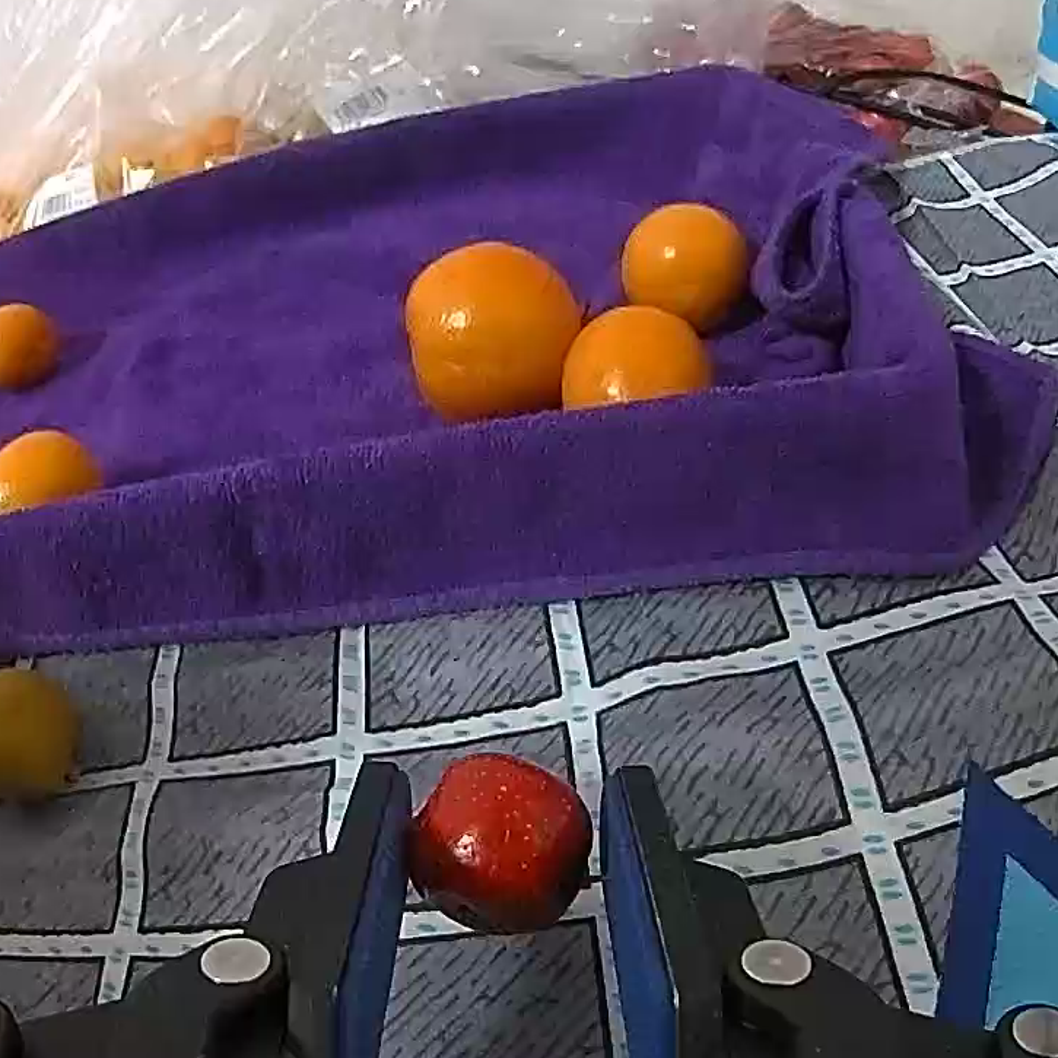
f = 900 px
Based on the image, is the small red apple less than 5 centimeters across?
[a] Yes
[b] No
[a]
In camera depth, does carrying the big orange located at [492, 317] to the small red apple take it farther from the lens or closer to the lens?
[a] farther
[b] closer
[b]
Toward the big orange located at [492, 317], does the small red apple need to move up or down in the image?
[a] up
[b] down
[a]
